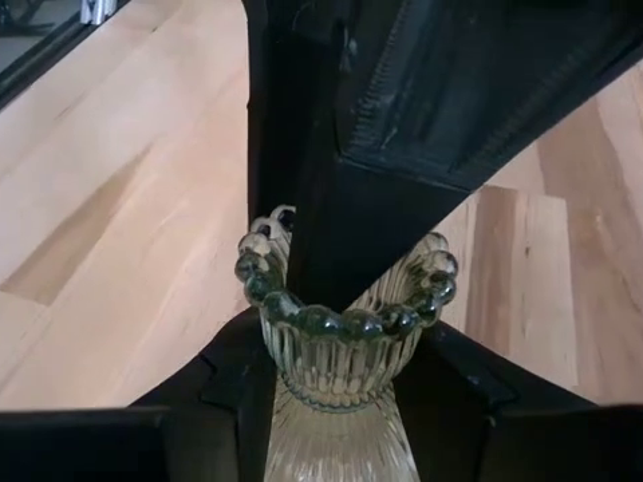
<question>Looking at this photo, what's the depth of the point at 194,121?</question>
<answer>11.9 in</answer>
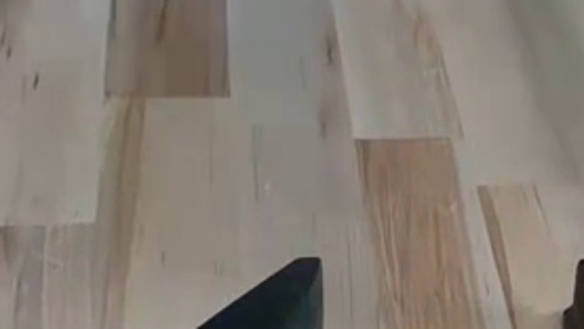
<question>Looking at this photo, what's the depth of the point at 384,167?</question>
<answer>9.9 in</answer>
